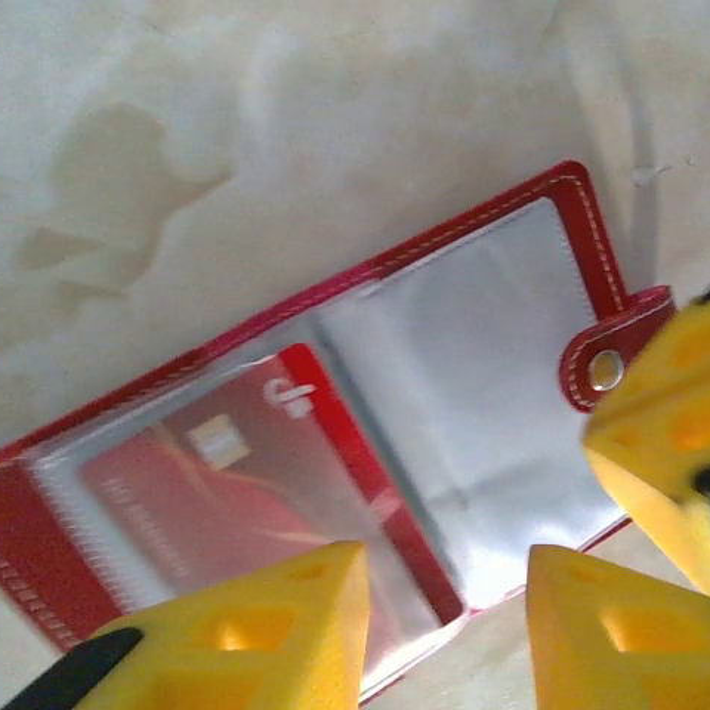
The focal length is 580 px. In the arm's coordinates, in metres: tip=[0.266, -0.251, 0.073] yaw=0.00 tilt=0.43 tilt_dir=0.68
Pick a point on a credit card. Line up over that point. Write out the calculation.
Credit card: pixel (218, 474)
Spot straight below the gripper: (379, 466)
Gap right in the picture: about -0.036 m
Gap up in the picture: about 0.002 m
Picture right, in the arm's axes = (cos(yaw), sin(yaw)) = (cos(0.00), sin(0.00)) = (1.000, 0.000)
Picture up, in the arm's axes = (-sin(yaw), cos(yaw)) = (0.000, 1.000)
Move = gap right * picture right + gap up * picture up = -0.036 * (1.000, 0.000) + 0.002 * (0.000, 1.000) = (-0.036, 0.002) m
Target = tip + move = (0.266, -0.251) + (-0.036, 0.002) = (0.230, -0.249) m
Distance to move = sqrt((-0.036)^2 + 0.002^2) = 0.036 m
Already lined up (within 0.02 m)? 0.036 >= 0.02, so no
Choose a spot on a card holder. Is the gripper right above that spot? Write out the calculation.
Card holder: pixel (453, 372)
Spot straight below the gripper: (379, 466)
Gap right in the picture: about 0.021 m
Gap up in the picture: about 0.020 m
Picture right, in the arm's axes = (cos(yaw), sin(yaw)) = (cos(0.00), sin(0.00)) = (1.000, 0.000)
Picture up, in the arm's axes = (-sin(yaw), cos(yaw)) = (0.000, 1.000)
Move = gap right * picture right + gap up * picture up = 0.021 * (1.000, 0.000) + 0.020 * (0.000, 1.000) = (0.021, 0.020) m
Target = tip + move = (0.266, -0.251) + (0.021, 0.020) = (0.287, -0.231) m
Distance to move = sqrt(0.021^2 + 0.020^2) = 0.029 m
Lined up (within 0.02 m)? 0.029 >= 0.02, so no
